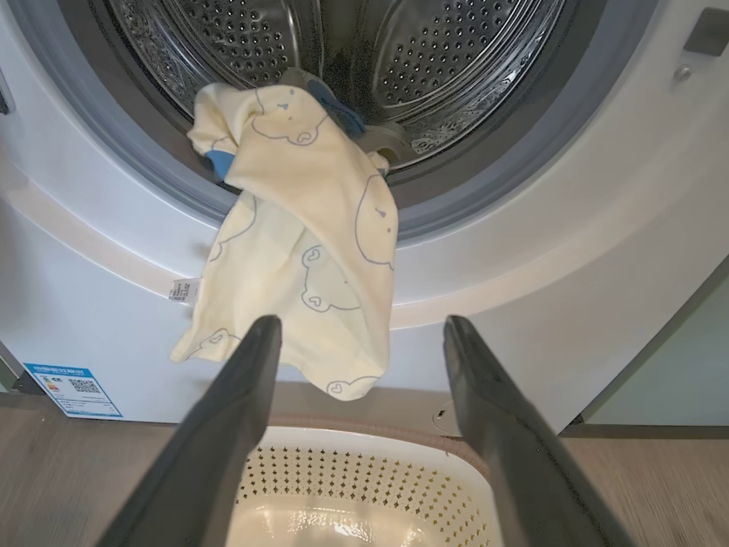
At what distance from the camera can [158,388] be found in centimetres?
44.6

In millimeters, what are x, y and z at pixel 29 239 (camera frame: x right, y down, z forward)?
(-235, -23, 292)

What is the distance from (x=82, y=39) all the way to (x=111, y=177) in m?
0.08

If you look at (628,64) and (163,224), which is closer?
(628,64)

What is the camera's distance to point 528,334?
0.36 meters

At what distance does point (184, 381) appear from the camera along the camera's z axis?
0.43 meters

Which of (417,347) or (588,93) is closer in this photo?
(588,93)

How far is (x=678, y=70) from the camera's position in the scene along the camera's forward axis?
22.1cm

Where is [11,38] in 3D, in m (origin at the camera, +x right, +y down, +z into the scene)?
(-0.185, -0.123, 0.212)

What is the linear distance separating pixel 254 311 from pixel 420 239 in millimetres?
136

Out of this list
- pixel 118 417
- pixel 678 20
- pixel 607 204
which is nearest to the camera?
pixel 678 20

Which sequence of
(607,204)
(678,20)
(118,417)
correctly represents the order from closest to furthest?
(678,20) < (607,204) < (118,417)

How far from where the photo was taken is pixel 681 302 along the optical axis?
0.33 meters

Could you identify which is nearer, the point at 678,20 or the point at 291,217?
the point at 678,20

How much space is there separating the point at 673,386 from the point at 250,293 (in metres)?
0.43

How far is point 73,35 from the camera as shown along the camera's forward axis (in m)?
0.21

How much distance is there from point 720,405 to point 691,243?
0.30 m

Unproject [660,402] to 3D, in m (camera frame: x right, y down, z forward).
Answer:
(0.323, 0.142, 0.459)

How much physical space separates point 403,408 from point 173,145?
34.1 centimetres

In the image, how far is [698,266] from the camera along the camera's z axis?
0.999 ft

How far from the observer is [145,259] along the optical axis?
1.069ft

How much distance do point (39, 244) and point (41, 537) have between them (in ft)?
1.19

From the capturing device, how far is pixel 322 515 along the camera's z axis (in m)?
0.47
